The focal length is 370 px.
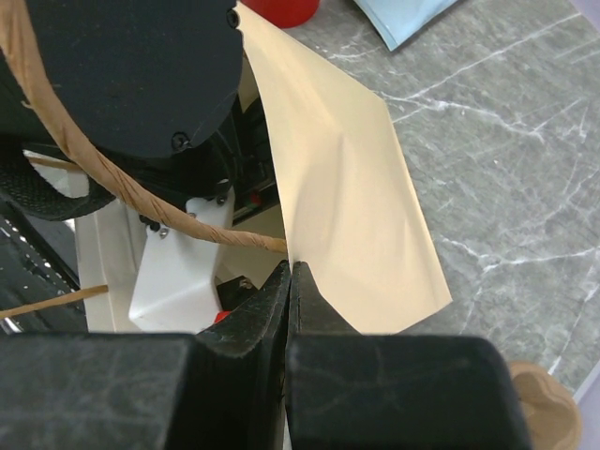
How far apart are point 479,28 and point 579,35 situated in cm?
15.6

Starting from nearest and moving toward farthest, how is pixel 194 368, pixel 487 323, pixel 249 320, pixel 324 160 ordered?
pixel 194 368 < pixel 249 320 < pixel 324 160 < pixel 487 323

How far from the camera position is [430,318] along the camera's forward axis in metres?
0.437

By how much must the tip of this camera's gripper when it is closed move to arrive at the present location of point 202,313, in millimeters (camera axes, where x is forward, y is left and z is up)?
(12, 41, -21)

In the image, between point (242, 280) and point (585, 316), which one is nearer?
point (242, 280)

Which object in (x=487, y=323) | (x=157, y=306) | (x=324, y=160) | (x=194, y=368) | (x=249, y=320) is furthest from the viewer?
(x=487, y=323)

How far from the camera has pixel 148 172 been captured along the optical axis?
16.2cm

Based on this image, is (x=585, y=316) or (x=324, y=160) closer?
(x=324, y=160)

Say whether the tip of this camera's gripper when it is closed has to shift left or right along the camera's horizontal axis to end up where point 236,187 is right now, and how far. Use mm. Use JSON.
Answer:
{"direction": "left", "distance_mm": 29}

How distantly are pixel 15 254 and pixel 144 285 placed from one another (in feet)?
1.040

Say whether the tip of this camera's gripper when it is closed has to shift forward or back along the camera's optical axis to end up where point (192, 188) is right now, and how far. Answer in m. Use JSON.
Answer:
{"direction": "forward", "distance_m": 0.031}

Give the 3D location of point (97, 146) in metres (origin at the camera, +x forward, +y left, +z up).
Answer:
(0.102, 0.058, 0.021)

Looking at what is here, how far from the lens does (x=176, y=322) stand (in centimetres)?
16.5

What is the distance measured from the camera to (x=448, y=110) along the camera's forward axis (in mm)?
480

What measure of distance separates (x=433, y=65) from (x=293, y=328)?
49.6 centimetres

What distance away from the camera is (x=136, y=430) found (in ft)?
0.096

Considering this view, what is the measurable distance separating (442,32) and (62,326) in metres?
0.583

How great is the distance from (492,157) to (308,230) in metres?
0.404

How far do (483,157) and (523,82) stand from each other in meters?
0.129

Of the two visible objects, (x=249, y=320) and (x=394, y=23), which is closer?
(x=249, y=320)

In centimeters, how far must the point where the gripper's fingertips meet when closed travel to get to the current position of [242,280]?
2.9

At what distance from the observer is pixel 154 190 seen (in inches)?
6.75

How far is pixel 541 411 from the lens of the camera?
40.1 cm

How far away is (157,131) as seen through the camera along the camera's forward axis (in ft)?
0.368

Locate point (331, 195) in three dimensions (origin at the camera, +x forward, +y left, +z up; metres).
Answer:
(0.193, -0.013, 0.014)

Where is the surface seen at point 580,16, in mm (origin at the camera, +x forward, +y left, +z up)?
(530, -397, 299)

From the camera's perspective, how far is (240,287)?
0.165 metres
